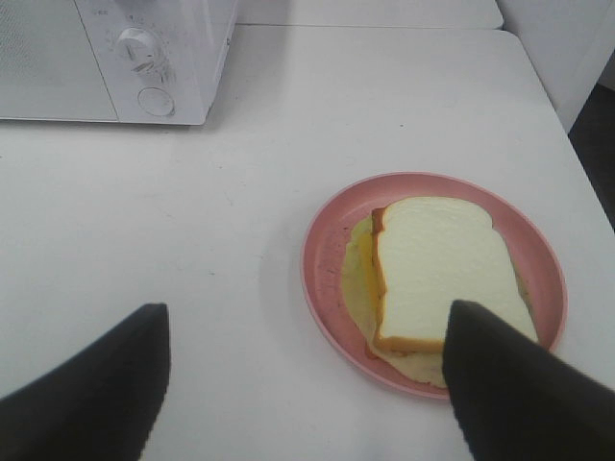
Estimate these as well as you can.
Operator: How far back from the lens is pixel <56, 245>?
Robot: Somewhere near 434 millimeters.
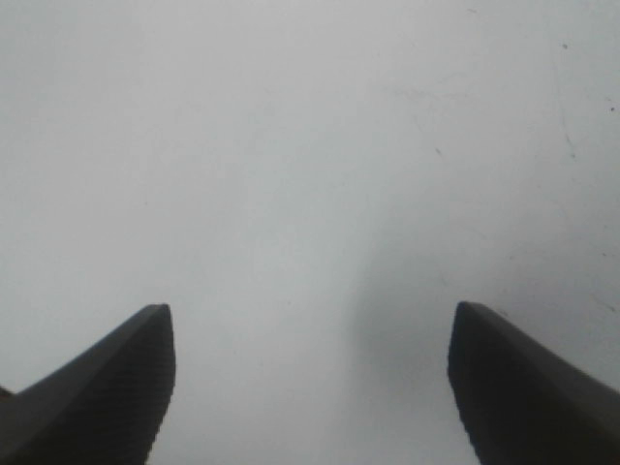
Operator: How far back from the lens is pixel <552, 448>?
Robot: Somewhere near 77 millimeters.
